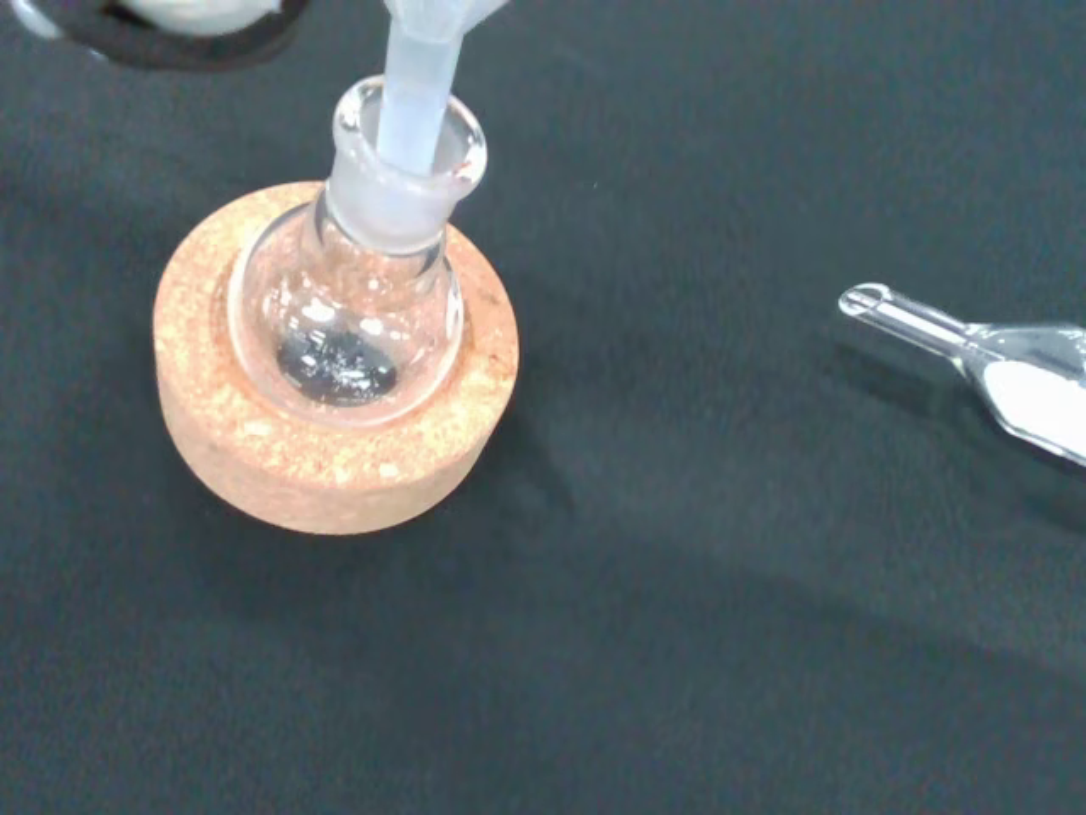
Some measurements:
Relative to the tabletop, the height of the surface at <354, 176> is 0.08 m.
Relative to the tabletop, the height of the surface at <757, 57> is 0.00 m.
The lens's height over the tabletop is 0.23 m.
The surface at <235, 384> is 0.03 m above the tabletop.
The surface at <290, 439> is 0.03 m above the tabletop.
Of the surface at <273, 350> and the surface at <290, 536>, the surface at <290, 536> is lower.
